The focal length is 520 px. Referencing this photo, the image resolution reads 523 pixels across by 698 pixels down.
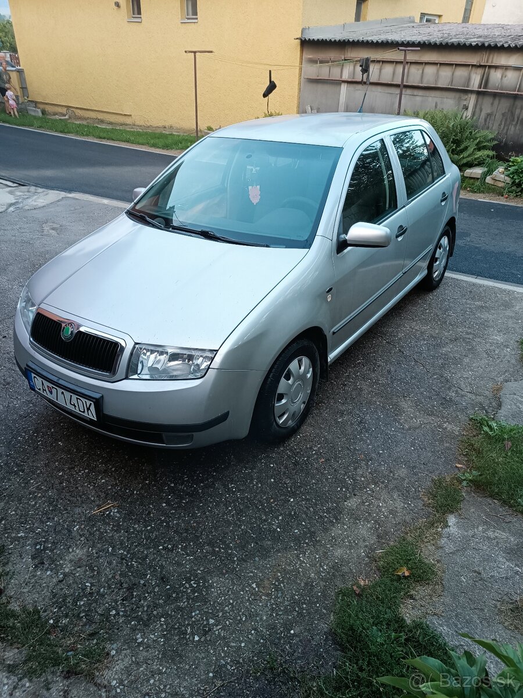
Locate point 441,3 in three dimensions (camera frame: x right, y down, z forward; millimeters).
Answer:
(7944, -15234, 23188)

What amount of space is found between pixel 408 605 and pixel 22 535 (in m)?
1.88

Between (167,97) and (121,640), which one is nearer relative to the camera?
(121,640)

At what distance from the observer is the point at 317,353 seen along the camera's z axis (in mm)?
3330

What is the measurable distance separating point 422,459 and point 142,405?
1.77 m

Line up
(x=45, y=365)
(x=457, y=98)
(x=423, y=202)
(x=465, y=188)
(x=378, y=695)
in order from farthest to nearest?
(x=457, y=98)
(x=465, y=188)
(x=423, y=202)
(x=45, y=365)
(x=378, y=695)

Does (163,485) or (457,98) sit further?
(457,98)

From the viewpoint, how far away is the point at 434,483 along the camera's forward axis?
10.0ft

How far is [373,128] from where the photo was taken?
4012 millimetres

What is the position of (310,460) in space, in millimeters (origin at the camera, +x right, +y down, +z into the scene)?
(297, 685, 3217)

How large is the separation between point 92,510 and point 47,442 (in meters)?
0.69

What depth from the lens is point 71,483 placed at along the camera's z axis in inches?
116

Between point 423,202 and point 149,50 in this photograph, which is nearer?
point 423,202

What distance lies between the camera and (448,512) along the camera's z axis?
2850mm

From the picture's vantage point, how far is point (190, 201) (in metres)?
3.73

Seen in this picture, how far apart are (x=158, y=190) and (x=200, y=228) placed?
2.58 ft

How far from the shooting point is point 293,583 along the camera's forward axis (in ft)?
7.98

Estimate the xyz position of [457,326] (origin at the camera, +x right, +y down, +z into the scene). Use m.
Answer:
(1.85, -0.21, 4.96)

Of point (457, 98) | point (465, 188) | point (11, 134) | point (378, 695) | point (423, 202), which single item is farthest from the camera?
point (11, 134)

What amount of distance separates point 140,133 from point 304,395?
17606 millimetres

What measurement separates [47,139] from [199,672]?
17559 millimetres

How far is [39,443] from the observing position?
324 cm

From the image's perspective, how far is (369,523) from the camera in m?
2.78
